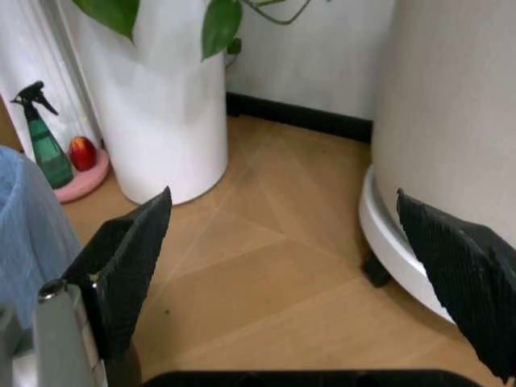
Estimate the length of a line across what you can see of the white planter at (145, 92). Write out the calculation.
Actual size ≈ 32.9 cm
Opposite edges: (94, 110), (222, 66)
Size in the image = √((222 − 94)² + (110 − 66)²) = 135 px
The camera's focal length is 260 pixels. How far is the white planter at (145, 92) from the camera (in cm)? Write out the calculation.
Depth = focal length × actual size / size in the image = 260 × 32.9 / 135 = 63.4 cm
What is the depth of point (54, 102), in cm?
74.3
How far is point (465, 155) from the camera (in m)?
0.330
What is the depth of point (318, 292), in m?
0.545
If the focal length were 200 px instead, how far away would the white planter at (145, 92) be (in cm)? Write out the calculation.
Depth = focal length × actual size / size in the image = 200 × 32.9 / 135 = 48.7 cm
